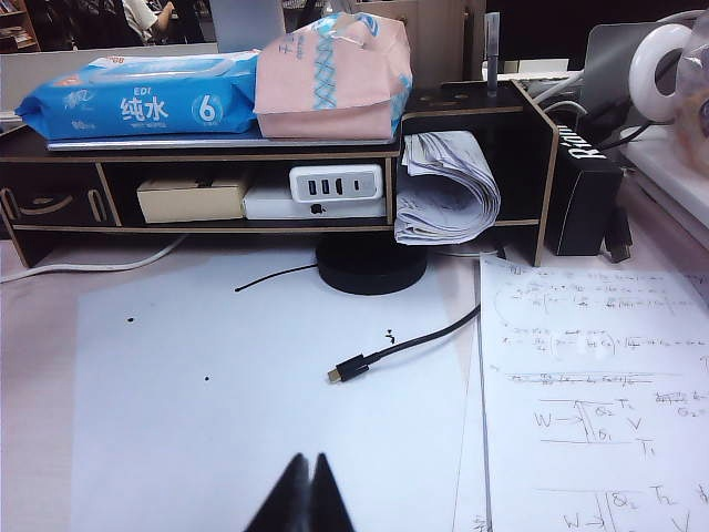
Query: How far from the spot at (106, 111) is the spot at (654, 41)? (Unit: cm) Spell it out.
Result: Forty-nine centimetres
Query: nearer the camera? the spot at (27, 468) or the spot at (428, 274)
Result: The spot at (27, 468)
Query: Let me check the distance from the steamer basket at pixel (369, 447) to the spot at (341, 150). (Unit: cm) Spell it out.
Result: Steamer basket not found
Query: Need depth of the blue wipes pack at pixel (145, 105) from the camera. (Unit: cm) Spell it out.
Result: Forty centimetres
